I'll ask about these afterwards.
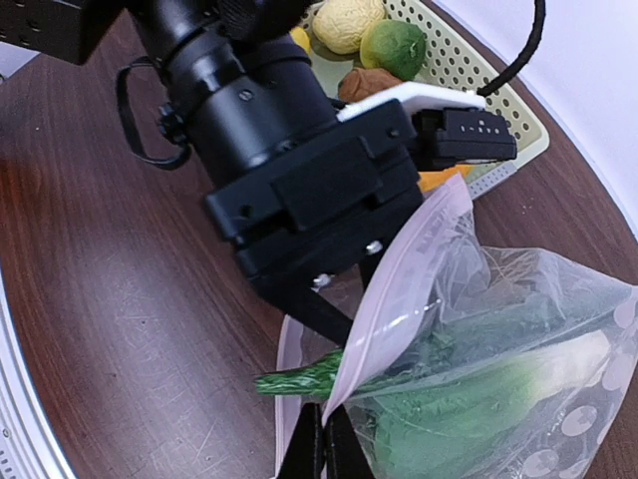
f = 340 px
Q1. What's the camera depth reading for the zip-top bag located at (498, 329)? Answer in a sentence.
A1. The zip-top bag located at (498, 329) sits about 277 millimeters away.

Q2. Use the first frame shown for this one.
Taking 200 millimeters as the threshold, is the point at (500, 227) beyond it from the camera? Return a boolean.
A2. true

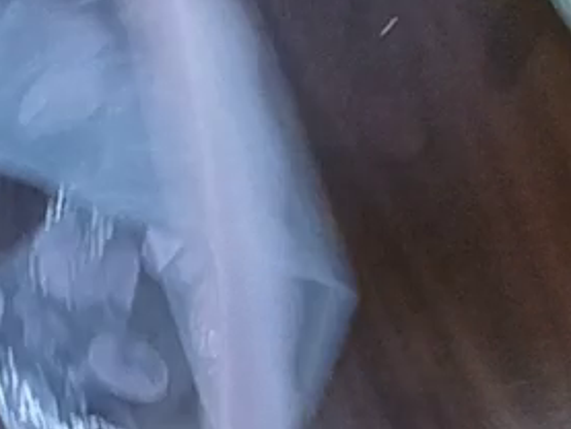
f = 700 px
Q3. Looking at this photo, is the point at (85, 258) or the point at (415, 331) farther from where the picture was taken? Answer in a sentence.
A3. My answer is the point at (85, 258).

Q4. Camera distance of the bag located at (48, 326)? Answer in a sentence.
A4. I'd estimate 319 millimeters.

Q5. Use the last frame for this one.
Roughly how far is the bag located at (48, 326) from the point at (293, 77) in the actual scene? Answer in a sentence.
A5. I get 170 millimeters.

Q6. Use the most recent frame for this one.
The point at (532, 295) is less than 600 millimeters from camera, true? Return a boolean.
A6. true

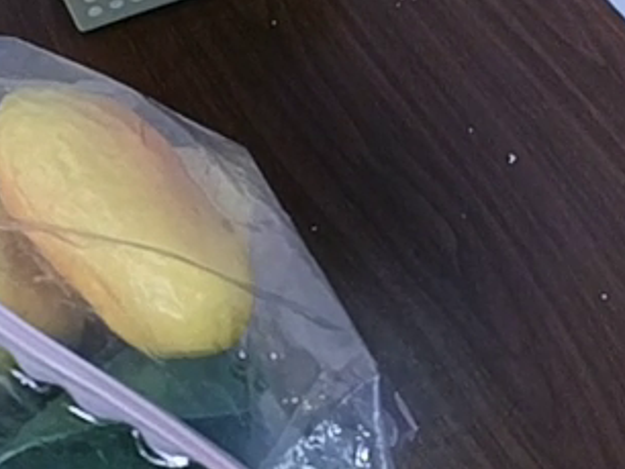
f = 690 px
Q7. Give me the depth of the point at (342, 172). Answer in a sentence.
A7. That's 421 millimeters.

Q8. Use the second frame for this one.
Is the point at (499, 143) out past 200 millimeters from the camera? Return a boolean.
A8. true

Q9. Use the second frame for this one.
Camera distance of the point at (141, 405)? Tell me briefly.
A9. Approximately 289 millimeters.

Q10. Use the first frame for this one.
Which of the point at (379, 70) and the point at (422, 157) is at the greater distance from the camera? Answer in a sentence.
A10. The farther one is the point at (379, 70).

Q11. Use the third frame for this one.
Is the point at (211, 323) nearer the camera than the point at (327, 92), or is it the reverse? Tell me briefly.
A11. The point at (211, 323).

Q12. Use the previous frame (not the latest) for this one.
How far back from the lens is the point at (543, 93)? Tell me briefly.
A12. About 297 millimeters.

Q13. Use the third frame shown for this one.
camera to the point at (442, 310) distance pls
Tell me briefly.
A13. Roughly 397 millimeters.

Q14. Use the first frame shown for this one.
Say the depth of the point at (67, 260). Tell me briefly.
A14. Maybe 284 millimeters.

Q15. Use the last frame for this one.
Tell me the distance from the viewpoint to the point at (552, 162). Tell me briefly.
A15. Close to 434 millimeters.

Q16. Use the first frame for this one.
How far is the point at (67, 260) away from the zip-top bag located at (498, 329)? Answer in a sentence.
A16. They're about 436 millimeters apart.

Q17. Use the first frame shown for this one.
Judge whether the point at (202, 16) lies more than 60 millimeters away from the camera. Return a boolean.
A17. true

